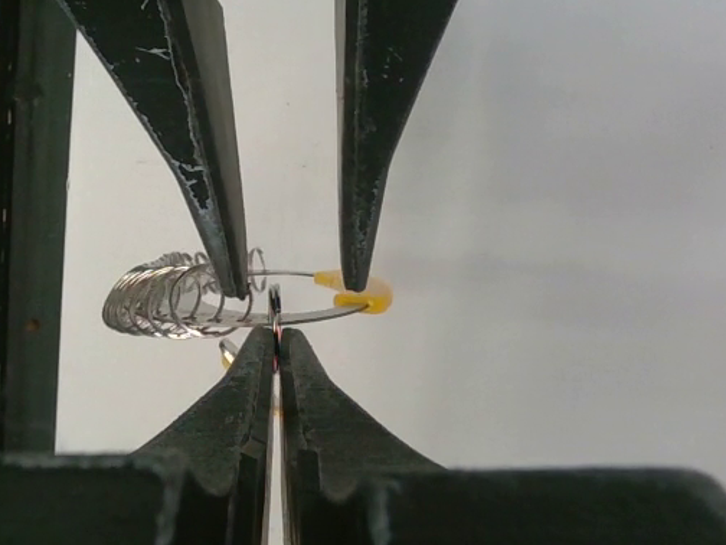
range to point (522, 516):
3.3 centimetres
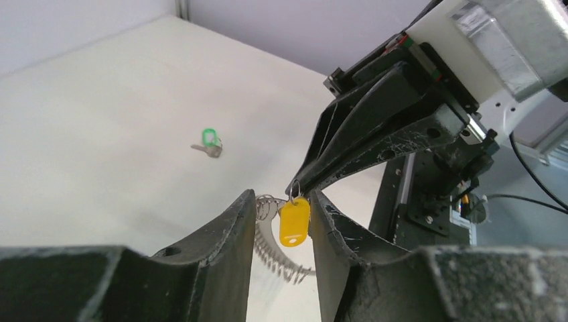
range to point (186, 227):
39.1 centimetres
